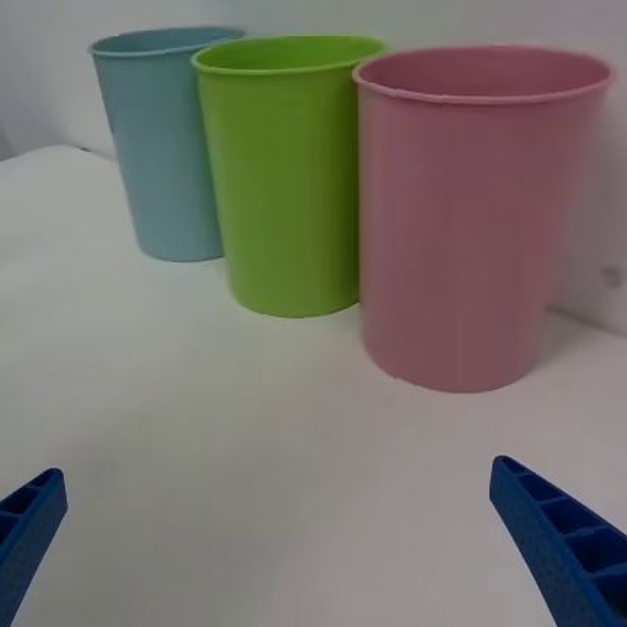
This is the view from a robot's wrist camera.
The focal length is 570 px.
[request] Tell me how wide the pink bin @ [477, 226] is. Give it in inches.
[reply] Somewhere near 5.7 inches.
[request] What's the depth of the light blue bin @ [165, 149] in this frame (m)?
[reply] Its depth is about 0.559 meters.
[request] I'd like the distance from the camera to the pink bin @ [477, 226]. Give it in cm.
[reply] Estimated at 35.8 centimeters.
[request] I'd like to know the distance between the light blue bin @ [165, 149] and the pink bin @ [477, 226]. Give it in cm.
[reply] About 32.7 centimeters apart.
